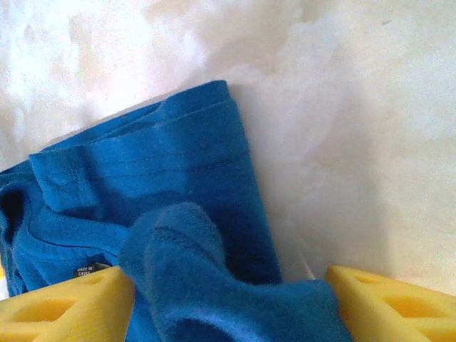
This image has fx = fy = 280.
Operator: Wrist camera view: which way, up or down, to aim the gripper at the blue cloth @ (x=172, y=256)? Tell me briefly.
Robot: Up, in the image.
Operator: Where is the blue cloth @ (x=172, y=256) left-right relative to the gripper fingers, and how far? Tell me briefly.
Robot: For the blue cloth @ (x=172, y=256): 16 millimeters to the left.
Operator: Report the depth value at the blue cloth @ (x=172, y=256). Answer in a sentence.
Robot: The blue cloth @ (x=172, y=256) sits about 76 millimeters away.
